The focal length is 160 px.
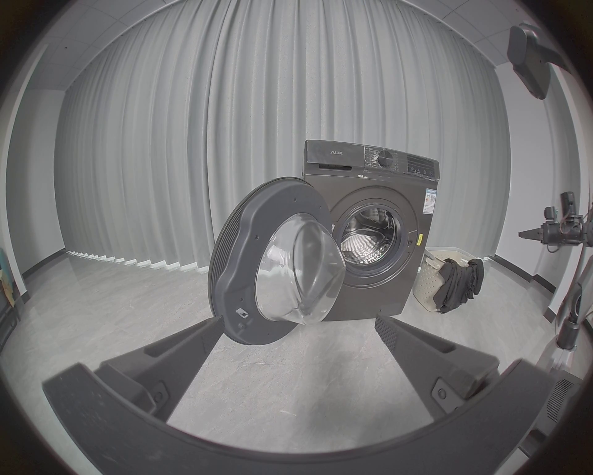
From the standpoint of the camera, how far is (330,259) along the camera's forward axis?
1.336ft

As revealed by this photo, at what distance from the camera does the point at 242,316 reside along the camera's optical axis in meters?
0.296

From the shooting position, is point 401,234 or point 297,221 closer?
point 297,221

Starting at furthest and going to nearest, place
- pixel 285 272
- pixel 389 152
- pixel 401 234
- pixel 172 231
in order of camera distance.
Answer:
pixel 172 231
pixel 401 234
pixel 389 152
pixel 285 272

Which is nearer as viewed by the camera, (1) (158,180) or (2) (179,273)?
(1) (158,180)

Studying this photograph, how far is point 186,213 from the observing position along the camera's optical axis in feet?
3.662

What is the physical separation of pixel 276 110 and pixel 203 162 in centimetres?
61.0

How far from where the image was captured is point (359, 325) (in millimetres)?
769

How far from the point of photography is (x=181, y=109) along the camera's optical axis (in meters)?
0.819

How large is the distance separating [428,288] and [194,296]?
1.522 meters

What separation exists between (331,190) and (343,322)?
68.9 centimetres

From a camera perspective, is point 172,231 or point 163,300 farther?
point 172,231

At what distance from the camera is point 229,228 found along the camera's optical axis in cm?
27.1

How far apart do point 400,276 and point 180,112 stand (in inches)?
69.13

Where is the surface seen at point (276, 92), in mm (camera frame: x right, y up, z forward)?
(-133, 1010, 877)

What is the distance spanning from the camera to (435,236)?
123.8 cm

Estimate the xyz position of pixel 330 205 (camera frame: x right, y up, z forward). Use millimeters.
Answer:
(128, 119, 595)

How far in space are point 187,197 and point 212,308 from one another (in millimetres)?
1100

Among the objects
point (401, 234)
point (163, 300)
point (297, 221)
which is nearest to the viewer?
point (297, 221)

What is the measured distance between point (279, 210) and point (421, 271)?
1.076 m

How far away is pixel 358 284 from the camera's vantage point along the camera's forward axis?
0.709 meters

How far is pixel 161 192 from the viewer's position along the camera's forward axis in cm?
102.6

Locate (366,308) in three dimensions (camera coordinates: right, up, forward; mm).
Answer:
(365, -370, 757)
